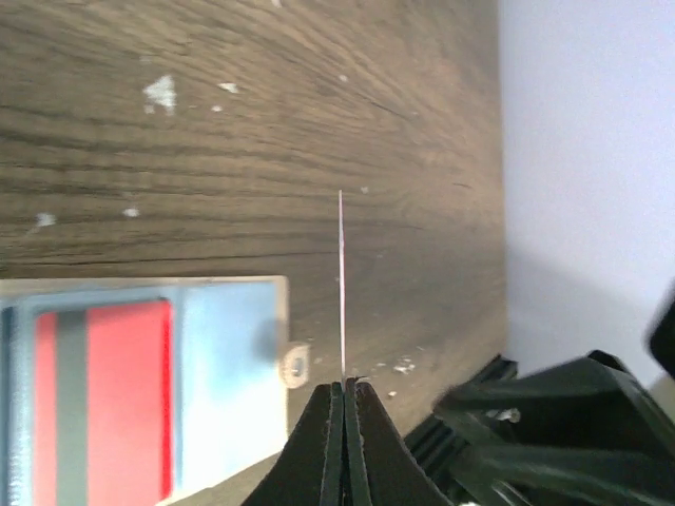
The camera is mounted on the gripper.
How much further from the lens than the surface at (x=219, y=467) is the surface at (x=389, y=395)?
Answer:
0.154m
Any idea how far the surface at (x=5, y=195) is from the surface at (x=575, y=279)?
Answer:
0.740m
From the camera, how far is the surface at (x=99, y=469)?
Answer:
0.153m
Can you measure the surface at (x=586, y=335) to the surface at (x=219, y=467)?
Answer:
0.659m
What is the depth value of the surface at (x=575, y=279)?
Answer:
0.680m
The surface at (x=5, y=195) is how far from the camera?
Answer:
0.143m
In this picture, how far from the camera is the surface at (x=564, y=158)?
Answer:
0.681m
